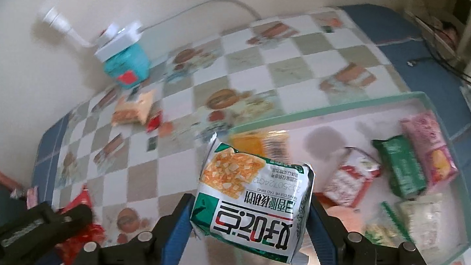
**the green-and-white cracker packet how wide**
6.0 cm

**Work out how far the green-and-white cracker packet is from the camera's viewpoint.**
9.9 cm

